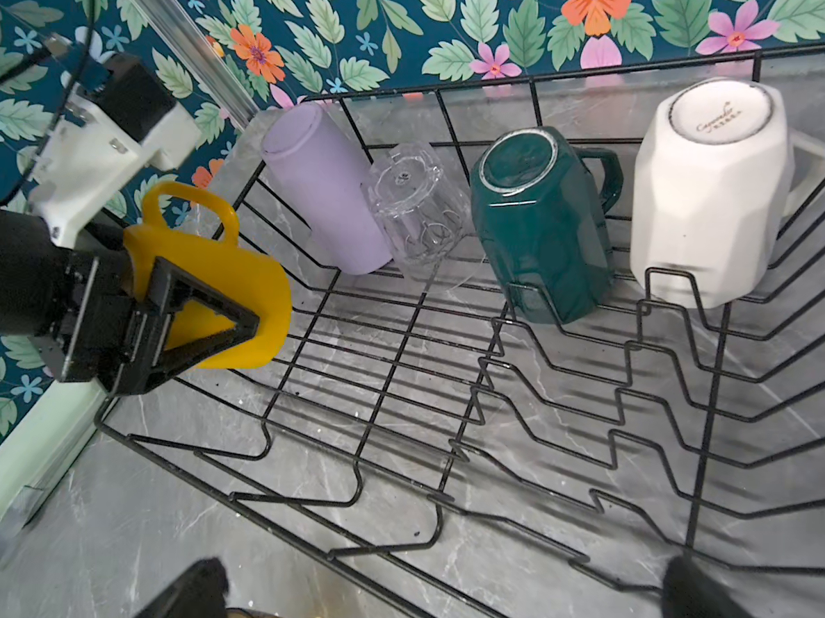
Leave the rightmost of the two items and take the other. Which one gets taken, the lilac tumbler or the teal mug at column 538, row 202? the lilac tumbler
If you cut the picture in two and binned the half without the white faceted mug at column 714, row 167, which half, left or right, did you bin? left
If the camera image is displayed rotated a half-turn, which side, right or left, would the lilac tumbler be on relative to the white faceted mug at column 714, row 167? right
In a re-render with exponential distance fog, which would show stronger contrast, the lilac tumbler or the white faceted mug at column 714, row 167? the white faceted mug
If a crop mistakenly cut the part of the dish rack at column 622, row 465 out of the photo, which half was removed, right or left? right
